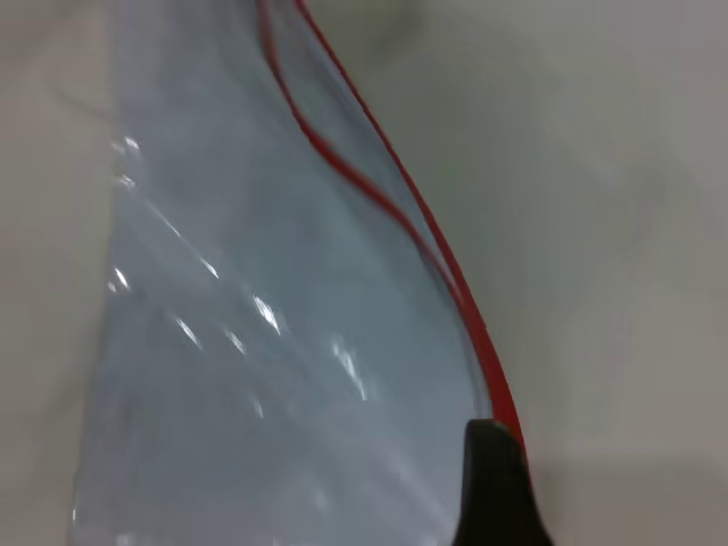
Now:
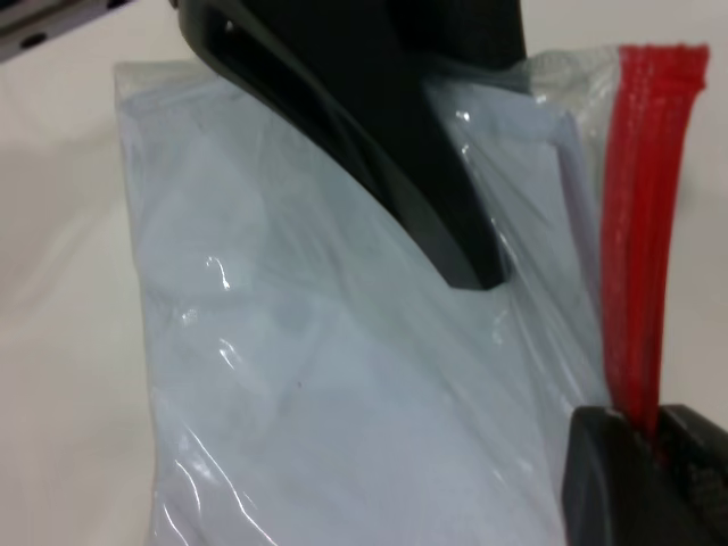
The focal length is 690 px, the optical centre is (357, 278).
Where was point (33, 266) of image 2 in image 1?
[21, 219]
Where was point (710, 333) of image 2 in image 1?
[541, 255]
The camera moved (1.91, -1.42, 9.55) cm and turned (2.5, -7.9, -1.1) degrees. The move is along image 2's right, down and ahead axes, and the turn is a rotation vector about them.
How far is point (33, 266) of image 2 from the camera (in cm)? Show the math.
Match in image 1: (21, 219)
Lens distortion: small
With the camera's turn undone = (21, 219) rotated by (-2.5, 7.9, 1.1) degrees = (134, 246)
Parallax in x = 134 − 33 = 101 px
Pixels from centre = 134 − 357 = -223 px
Depth = (focal length × move right − pixels from centre × move ahead) / parallax = (690 × 1.91 − (-223) × 9.55) / 101 = (1317.9 − (-2129.65)) / 101 = 3447.55 / 101 = 34.1 cm
